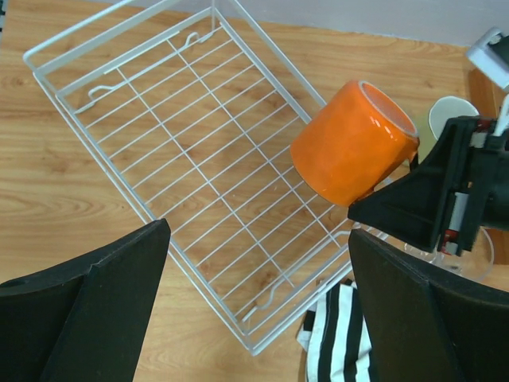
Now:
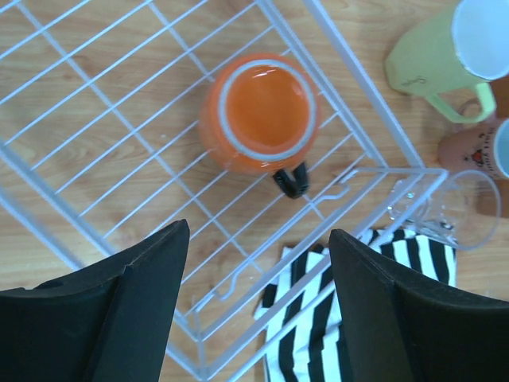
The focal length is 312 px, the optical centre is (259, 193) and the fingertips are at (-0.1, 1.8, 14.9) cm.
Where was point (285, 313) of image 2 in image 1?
[322, 338]
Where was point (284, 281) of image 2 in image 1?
[321, 308]
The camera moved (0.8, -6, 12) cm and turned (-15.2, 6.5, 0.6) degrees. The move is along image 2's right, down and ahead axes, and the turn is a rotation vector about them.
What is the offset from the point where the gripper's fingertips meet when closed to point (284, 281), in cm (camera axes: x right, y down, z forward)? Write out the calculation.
Same point in image 1: (321, 308)
Lens distortion: small
Corrected for the turn = (321, 308) rotated by (15.2, -6.5, -0.6) degrees = (283, 219)
Shift in y = 219 - 281 = -62 px
Pixels from centre = 219 - 193 = 26 px
Depth = (focal length × move down - pixels from centre × move ahead) / shift = (312 × (-6) - 26 × 12) / (-62) = (-1872 - 312) / (-62) = -2184 / (-62) = 35.2 cm
Right of the camera = (x - centre x) × depth / focal length = (284 - 259) × 35.2 / 312 = 2.8 cm
Down from the camera = (y - centre y) × depth / focal length = (281 - 193) × 35.2 / 312 = 9.9 cm
Offset = (right, down, depth) - fingertips = (2.8, 9.9, 35.2) - (-0.1, 1.8, 14.9) = (2.9, 8.1, 20.3) cm
Between the fingers? no
